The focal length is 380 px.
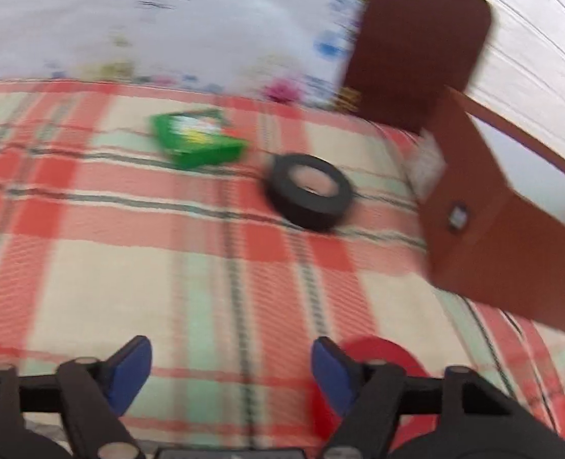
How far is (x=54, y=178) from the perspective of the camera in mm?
233

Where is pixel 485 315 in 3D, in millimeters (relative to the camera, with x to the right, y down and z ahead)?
(170, 67, 279)

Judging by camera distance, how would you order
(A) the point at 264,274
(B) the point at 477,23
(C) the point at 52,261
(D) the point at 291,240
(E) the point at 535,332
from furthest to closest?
(B) the point at 477,23
(E) the point at 535,332
(D) the point at 291,240
(A) the point at 264,274
(C) the point at 52,261

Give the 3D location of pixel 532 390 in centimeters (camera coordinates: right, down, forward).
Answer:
(20.0, 11.8, 23.1)

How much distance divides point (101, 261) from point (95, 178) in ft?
0.255

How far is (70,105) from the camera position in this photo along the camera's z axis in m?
0.303

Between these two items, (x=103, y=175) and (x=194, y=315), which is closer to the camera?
(x=194, y=315)

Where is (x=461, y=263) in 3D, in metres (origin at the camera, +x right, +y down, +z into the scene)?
(0.134, 0.023, 0.262)

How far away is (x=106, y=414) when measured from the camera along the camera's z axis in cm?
6.5

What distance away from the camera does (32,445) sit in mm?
49

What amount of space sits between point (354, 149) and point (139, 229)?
0.823ft

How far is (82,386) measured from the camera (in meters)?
0.073

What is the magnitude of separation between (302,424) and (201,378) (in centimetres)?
5.4

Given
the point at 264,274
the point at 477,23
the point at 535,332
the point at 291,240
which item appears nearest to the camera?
the point at 264,274

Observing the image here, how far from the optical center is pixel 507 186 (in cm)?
22.0

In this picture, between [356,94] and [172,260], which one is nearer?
[172,260]

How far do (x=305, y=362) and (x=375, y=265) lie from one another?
0.346 ft

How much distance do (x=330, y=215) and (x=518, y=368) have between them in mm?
195

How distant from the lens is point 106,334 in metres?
0.169

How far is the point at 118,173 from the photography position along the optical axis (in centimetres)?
25.6

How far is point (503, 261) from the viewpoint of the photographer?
253mm

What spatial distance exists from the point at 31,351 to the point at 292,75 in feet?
1.306

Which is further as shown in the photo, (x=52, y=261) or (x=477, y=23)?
(x=477, y=23)
